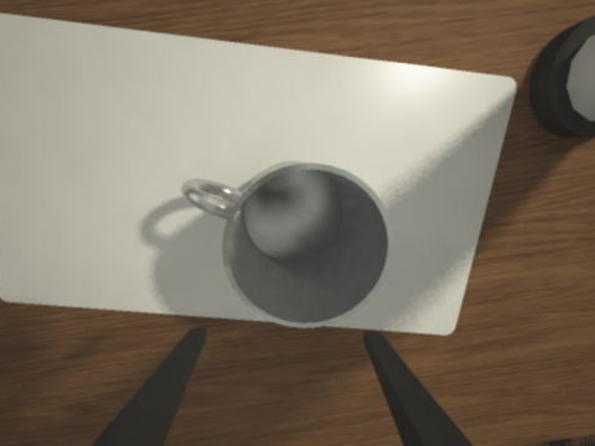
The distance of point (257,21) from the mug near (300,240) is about 17.6 centimeters.
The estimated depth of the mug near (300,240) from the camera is 25.9 centimeters.
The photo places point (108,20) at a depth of 21.3 centimeters.
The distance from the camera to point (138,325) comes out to 26.7 centimeters.
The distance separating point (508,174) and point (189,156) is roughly 27.5 centimeters.
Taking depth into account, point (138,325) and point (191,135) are 18.2 centimeters apart.
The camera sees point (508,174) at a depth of 26.8 centimeters.
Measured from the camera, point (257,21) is 22.3 centimeters away.
